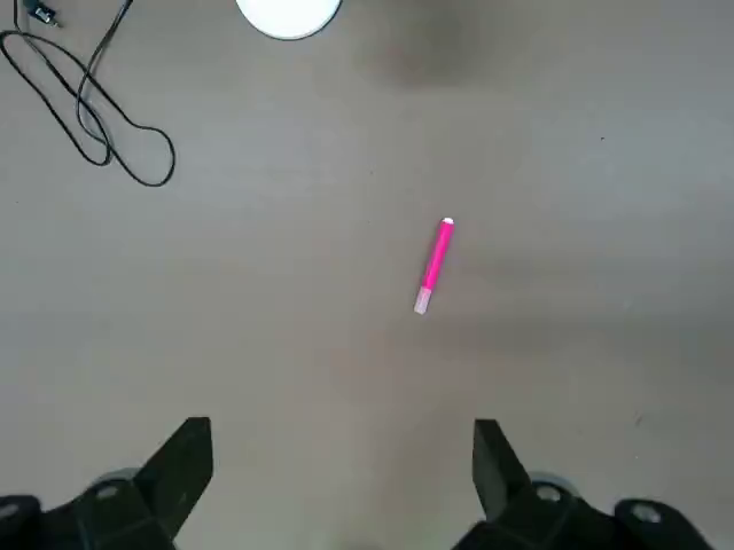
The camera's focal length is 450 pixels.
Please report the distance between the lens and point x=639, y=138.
56.6 cm
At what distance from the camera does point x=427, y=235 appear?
59.5 cm
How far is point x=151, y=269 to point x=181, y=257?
4.7 cm
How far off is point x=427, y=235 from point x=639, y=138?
29.7 cm
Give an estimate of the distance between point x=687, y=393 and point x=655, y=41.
47.1 cm
